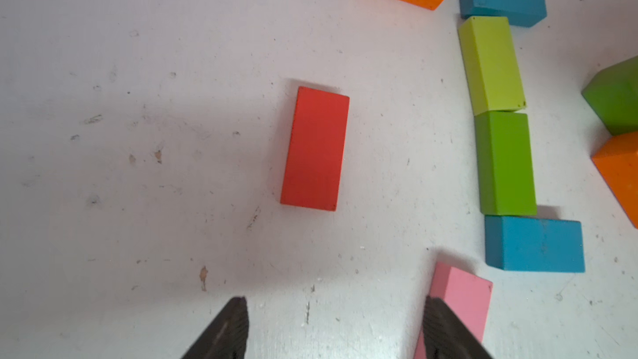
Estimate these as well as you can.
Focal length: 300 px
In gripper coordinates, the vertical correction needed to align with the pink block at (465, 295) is 5.3 centimetres down.
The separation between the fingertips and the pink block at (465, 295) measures 10.2 centimetres.
